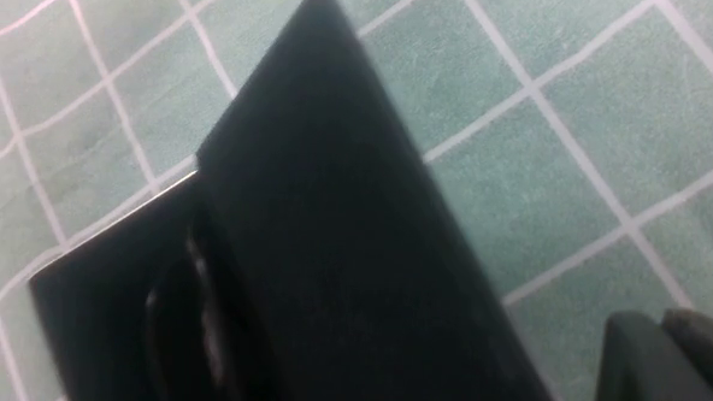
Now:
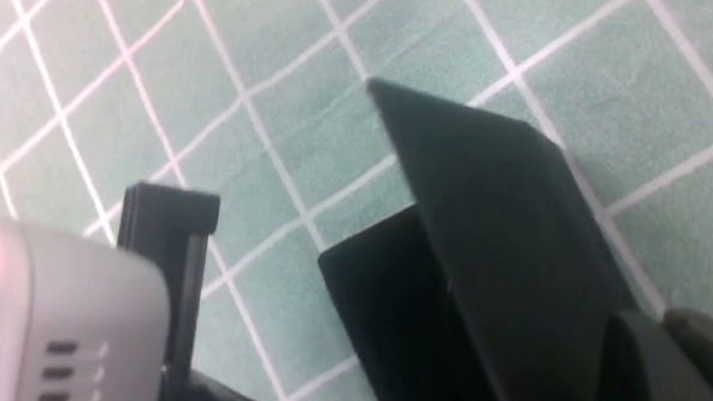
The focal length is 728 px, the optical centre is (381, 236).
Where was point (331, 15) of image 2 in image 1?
[101, 68]
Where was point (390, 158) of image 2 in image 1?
[142, 190]
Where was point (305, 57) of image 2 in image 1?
[76, 104]
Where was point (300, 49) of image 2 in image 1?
[72, 97]
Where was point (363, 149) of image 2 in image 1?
[118, 183]
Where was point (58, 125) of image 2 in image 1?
out of view
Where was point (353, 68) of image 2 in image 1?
[116, 112]
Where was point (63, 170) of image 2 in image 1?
out of view
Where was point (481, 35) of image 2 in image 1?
[221, 86]
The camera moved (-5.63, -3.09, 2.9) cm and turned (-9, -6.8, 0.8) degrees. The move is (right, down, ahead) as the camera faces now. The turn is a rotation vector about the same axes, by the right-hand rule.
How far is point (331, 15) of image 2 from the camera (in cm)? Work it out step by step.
In image 1: (101, 68)
Lens distortion: small
Corrected for the turn = (101, 68) rotated by (9, 6.8, -0.8) degrees = (182, -45)
Disparity in x = 182 - 331 = -149 px
Pixels from centre = 182 - 381 = -199 px
Depth = (focal length × move right - pixels from centre × move ahead) / disparity = (728 × (-5.63) - (-199) × 2.9) / (-149) = (-4098.64 - (-577.1)) / (-149) = -3521.54 / (-149) = 23.6 cm
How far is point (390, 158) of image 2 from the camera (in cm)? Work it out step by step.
In image 1: (142, 190)
Lens distortion: small
Corrected for the turn = (142, 190) rotated by (9, 6.8, -0.8) degrees = (229, 79)
Disparity in x = 229 - 390 = -161 px
Pixels from centre = 229 - 381 = -152 px
Depth = (focal length × move right - pixels from centre × move ahead) / disparity = (728 × (-5.63) - (-152) × 2.9) / (-161) = (-4098.64 - (-440.8)) / (-161) = -3657.84 / (-161) = 22.7 cm
